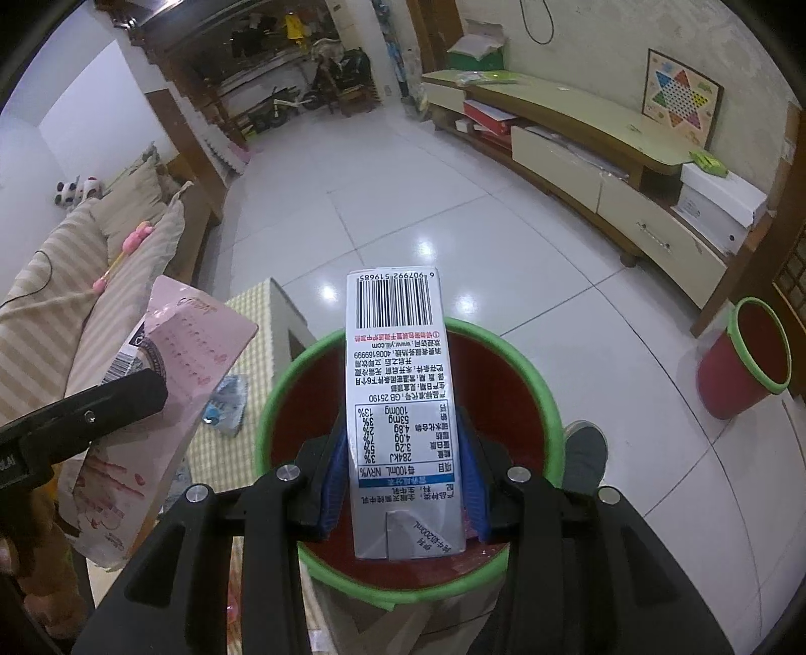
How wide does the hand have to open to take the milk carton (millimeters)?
38 mm
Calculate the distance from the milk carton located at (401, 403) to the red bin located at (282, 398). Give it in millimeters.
193 mm
